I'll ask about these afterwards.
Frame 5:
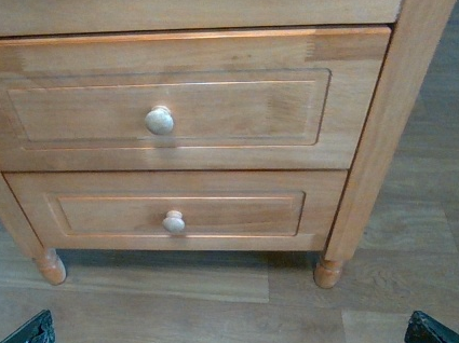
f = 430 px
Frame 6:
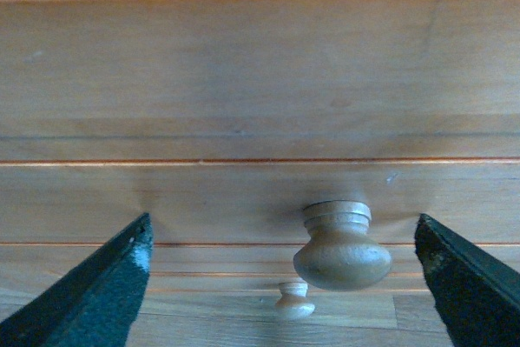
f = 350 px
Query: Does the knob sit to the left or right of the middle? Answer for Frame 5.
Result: left
